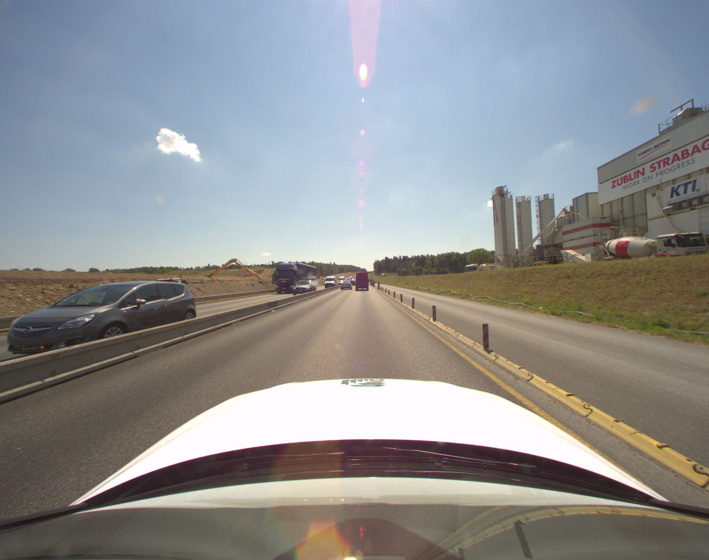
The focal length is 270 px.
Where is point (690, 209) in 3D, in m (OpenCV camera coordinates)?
(31.84, -6.52, 25.49)

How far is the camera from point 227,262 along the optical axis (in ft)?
238

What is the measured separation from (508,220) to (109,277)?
71164mm

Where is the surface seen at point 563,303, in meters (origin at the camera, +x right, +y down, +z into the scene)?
(11.15, 1.37, 14.54)

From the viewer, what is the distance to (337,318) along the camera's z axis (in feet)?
34.9

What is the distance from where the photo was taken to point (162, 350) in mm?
5967

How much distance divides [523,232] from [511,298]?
47.7m

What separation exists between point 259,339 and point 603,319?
40.1ft

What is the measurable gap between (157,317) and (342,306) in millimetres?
9543

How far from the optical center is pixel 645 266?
42.3ft

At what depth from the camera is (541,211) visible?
58833 millimetres

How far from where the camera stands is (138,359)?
5.35 meters

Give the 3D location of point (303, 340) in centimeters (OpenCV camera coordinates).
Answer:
(-142, 155, 670)

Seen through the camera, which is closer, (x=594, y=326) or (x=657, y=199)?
(x=594, y=326)

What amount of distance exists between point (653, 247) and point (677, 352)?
30.6m

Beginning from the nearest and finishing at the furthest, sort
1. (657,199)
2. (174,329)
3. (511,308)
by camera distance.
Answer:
1. (174,329)
2. (511,308)
3. (657,199)

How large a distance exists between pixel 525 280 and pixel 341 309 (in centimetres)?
1572

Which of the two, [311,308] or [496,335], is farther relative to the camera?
[311,308]

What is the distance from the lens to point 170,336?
6.51 metres

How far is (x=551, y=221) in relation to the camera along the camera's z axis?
187ft

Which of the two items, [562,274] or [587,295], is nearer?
[587,295]

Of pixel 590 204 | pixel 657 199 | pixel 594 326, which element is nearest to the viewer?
pixel 594 326

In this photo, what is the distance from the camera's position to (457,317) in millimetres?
10318
